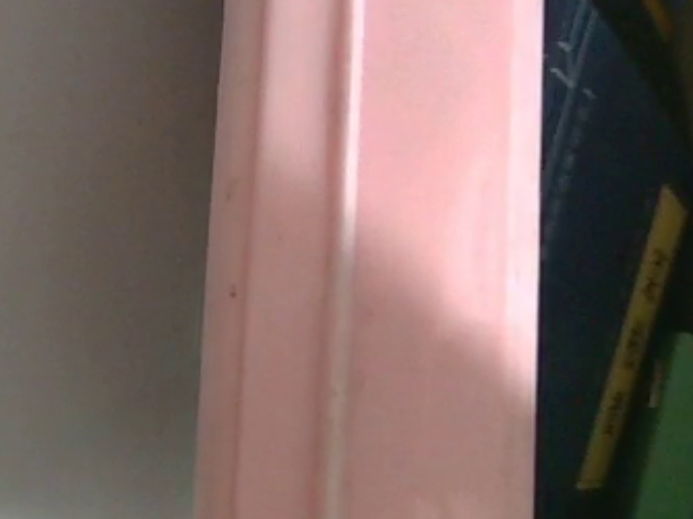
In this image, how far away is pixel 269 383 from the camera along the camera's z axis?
6.1 cm

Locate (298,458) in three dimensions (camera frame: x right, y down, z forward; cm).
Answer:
(-0.4, 1.5, 6.0)

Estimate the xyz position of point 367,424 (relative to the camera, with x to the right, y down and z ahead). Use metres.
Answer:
(0.002, 0.013, 0.061)

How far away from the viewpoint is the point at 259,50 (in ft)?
0.219

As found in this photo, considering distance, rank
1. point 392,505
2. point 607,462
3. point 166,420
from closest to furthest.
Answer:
1. point 392,505
2. point 166,420
3. point 607,462

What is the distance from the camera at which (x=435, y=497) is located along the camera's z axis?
2.43 inches

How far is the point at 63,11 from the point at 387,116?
0.409 feet

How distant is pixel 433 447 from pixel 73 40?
0.452ft

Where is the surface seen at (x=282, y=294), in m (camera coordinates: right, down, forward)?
(-0.005, 0.003, 0.062)

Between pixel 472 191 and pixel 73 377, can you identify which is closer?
pixel 472 191

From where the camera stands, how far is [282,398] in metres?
0.061

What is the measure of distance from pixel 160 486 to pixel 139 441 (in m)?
0.013

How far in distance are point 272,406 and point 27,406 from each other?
11.1cm

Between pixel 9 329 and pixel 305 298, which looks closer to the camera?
pixel 305 298

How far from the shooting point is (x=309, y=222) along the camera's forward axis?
64 mm

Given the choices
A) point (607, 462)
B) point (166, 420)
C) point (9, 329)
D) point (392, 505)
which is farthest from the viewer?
point (607, 462)

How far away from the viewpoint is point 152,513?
0.590 feet

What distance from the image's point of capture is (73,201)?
0.167 meters

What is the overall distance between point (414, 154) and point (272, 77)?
0.013m

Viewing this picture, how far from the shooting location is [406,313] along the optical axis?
0.209ft

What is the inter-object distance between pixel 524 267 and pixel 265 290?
2.1cm

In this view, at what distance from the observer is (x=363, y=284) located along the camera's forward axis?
2.50 inches
